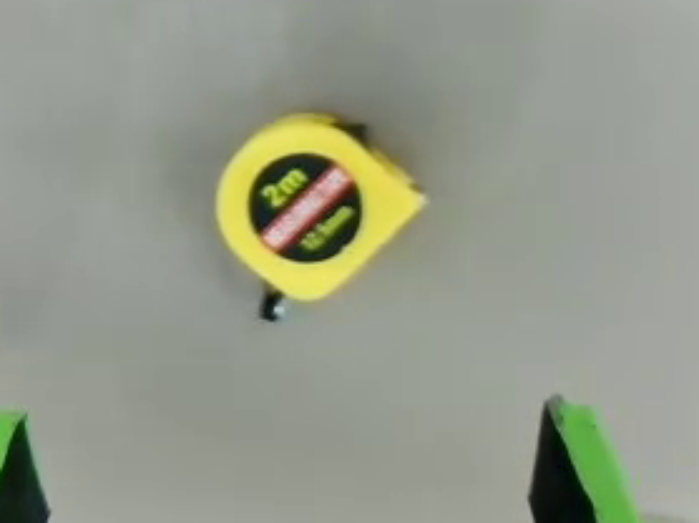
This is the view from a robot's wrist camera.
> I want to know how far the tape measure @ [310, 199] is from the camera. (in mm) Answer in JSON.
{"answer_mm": 305}
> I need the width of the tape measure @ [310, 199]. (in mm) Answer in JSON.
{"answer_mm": 58}
